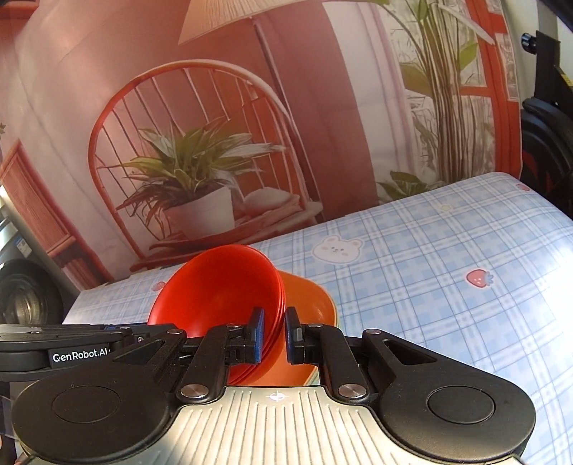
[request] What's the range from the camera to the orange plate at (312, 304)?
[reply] 23.0 cm.
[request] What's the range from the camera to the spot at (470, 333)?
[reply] 17.4 cm.
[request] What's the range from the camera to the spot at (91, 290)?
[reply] 51.6 cm.
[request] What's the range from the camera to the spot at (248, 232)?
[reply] 51.5 cm.
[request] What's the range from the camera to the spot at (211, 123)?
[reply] 38.8 cm.
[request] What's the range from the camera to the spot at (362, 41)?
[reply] 29.9 cm.
